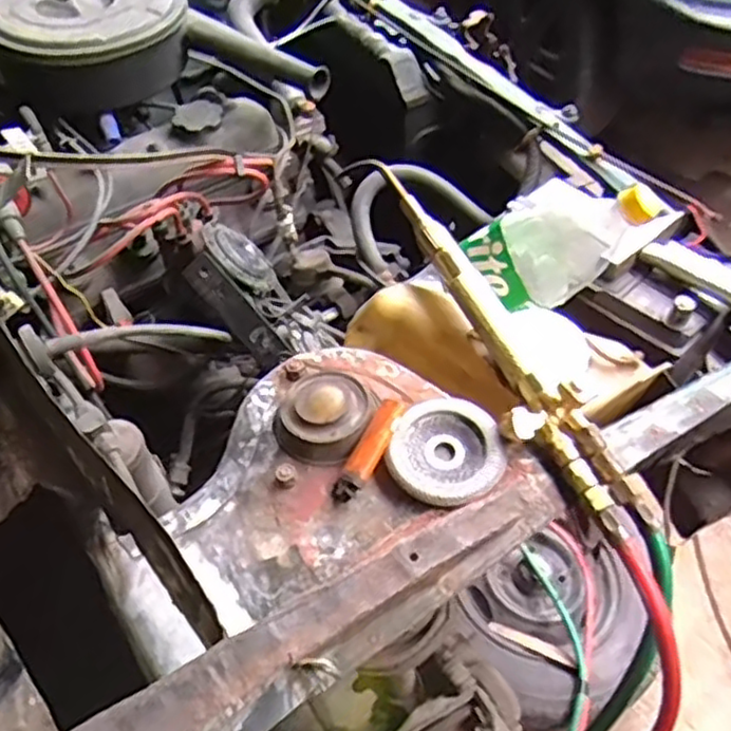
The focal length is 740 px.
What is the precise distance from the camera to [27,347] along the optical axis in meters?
0.625

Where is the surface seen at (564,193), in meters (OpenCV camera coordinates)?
(0.217, -0.187, 0.809)

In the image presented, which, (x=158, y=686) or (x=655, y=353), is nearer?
(x=158, y=686)

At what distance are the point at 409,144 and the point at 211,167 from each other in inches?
12.96

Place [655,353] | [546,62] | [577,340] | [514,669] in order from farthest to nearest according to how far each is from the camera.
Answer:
[546,62] > [514,669] > [655,353] > [577,340]

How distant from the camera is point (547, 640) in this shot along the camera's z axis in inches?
54.57

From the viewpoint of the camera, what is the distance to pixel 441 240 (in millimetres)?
605

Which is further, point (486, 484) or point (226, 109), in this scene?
point (226, 109)

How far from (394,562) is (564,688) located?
103.1 cm

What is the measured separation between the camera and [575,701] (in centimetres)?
130.6

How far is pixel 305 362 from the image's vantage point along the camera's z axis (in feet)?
1.928

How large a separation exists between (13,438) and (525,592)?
1.113 m

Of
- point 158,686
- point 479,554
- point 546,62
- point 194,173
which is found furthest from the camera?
point 546,62

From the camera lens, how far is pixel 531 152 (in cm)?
93.0

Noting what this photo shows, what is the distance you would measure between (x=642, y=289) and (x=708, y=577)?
123.7cm

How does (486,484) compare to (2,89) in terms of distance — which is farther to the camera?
(2,89)

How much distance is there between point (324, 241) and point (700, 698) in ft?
3.898

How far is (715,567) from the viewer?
5.544 feet

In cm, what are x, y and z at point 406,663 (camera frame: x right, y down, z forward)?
(3.8, 28.1, 70.0)

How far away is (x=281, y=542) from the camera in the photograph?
0.504 meters

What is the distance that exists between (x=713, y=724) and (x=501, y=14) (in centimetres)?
220.1

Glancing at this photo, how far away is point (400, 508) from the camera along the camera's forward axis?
50.9 centimetres

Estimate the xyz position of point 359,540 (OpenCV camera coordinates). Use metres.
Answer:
(-0.004, 0.117, 0.498)
